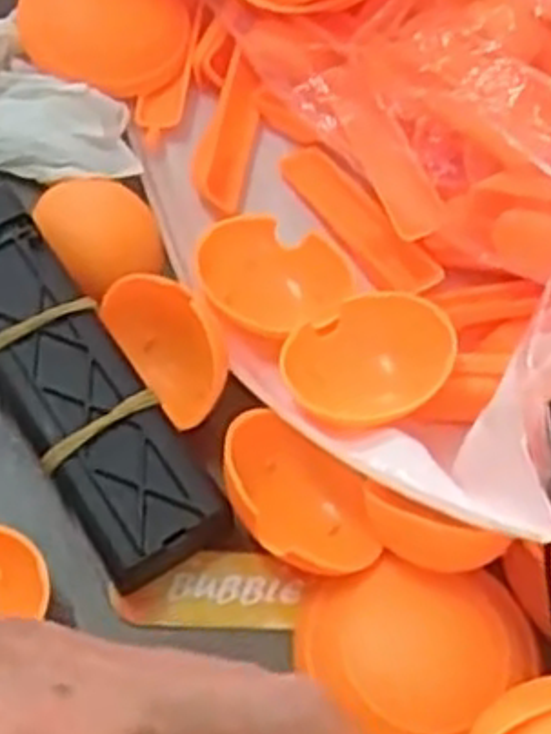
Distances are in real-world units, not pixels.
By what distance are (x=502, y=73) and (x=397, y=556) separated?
133mm

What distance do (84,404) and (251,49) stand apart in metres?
0.130

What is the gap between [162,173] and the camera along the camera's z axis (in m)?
0.343

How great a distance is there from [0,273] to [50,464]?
53 millimetres

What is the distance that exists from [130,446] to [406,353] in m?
0.073

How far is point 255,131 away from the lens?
1.143ft

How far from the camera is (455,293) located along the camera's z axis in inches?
12.48

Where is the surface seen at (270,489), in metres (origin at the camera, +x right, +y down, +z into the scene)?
(-0.002, 0.030, 0.294)

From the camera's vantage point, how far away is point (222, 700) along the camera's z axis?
20.3 centimetres

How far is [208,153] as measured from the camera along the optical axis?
334mm

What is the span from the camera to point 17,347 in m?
0.288

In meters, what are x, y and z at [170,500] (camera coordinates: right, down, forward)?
(-0.025, 0.031, 0.274)

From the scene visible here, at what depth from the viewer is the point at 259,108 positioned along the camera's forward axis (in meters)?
0.347

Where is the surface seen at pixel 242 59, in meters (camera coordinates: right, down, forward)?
(-0.010, -0.094, 0.349)

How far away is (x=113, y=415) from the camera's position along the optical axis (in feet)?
0.921

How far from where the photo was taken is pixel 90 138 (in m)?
0.333
